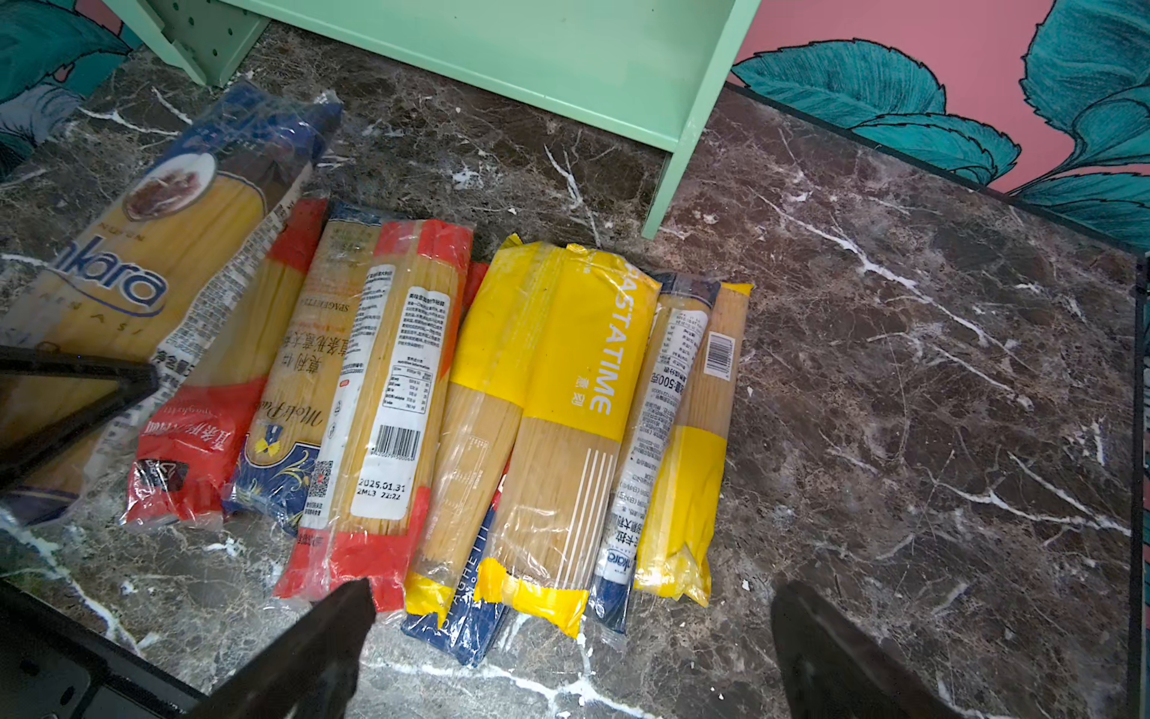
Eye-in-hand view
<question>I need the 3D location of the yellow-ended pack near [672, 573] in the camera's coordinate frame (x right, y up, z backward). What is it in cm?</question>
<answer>[7.7, -14.1, -30.2]</answer>
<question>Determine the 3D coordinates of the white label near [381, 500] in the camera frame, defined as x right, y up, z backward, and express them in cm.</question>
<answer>[-12.7, -8.1, -27.2]</answer>
